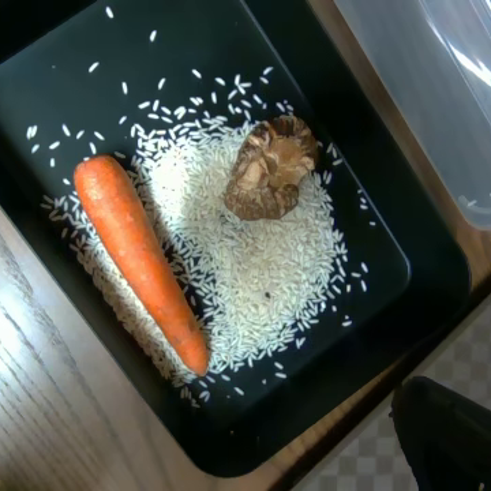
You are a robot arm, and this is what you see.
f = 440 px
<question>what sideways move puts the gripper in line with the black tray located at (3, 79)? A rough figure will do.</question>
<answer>4 inches left</answer>
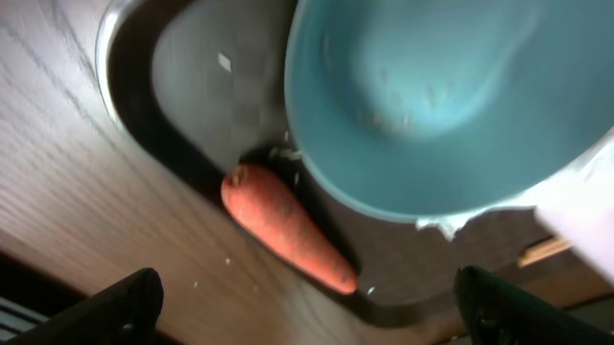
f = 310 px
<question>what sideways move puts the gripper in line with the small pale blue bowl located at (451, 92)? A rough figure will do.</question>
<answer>3 inches right</answer>
